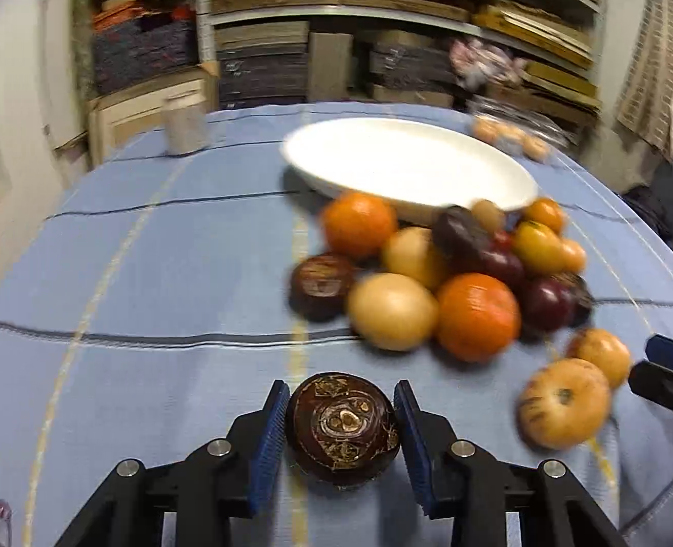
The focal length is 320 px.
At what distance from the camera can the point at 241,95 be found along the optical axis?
119.1 centimetres

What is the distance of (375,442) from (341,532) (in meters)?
0.049

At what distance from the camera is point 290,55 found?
1102 millimetres

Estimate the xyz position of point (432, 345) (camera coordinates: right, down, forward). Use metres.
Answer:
(0.053, 0.039, 0.166)

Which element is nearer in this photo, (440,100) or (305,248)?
(305,248)

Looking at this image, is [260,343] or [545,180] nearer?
[260,343]

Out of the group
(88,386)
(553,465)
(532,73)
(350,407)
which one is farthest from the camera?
(532,73)

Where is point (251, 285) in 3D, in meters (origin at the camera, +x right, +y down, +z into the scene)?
(-0.054, 0.007, 0.198)

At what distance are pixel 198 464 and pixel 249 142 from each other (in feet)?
1.417

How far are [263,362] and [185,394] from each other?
45 mm

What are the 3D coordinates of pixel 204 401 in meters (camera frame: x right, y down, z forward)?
(-0.066, 0.062, 0.137)

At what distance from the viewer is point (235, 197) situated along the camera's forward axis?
286 millimetres

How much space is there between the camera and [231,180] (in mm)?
314

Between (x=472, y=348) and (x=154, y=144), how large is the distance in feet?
1.796

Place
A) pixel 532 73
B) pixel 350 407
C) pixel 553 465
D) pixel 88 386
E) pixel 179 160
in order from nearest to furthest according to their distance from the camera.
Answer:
pixel 553 465 → pixel 350 407 → pixel 88 386 → pixel 179 160 → pixel 532 73

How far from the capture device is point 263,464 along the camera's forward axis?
0.073 meters

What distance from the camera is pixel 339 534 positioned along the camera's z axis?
0.307 ft

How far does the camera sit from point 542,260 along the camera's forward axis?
16.7 cm

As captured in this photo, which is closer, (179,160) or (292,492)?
(292,492)

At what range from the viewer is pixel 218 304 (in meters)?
0.185

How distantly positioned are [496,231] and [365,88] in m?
1.443

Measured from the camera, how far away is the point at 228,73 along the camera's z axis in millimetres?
1111

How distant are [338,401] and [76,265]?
0.263 meters
